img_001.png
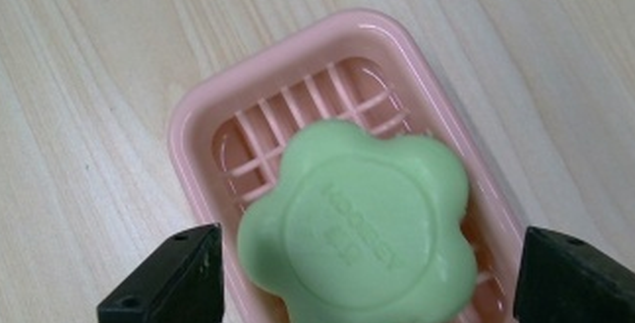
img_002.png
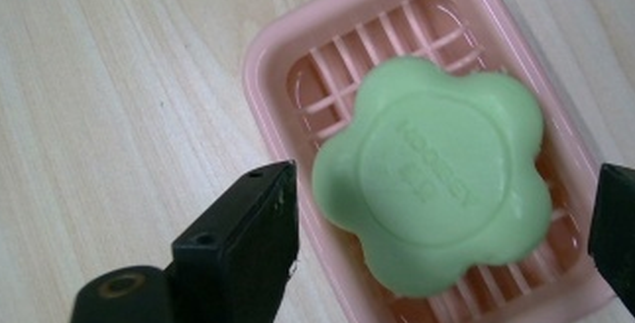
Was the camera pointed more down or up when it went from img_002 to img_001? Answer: up
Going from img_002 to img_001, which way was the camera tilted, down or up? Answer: up
